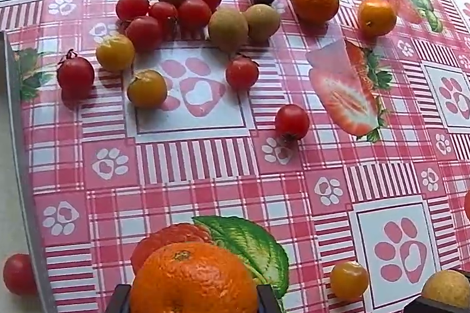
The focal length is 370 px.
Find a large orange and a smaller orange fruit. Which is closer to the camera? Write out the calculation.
Large orange: at (193, 304), depth ≈ 9.8 cm
Smaller orange fruit: at (377, 16), depth ≈ 24.3 cm
Depths: 9.8 < 24.3
Closer: large orange
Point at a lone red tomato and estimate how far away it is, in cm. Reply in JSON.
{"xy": [291, 120], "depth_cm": 20.9}
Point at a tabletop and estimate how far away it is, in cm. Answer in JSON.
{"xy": [308, 163], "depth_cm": 22.3}
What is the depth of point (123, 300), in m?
0.106
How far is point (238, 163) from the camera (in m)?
0.215
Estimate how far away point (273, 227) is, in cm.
20.8
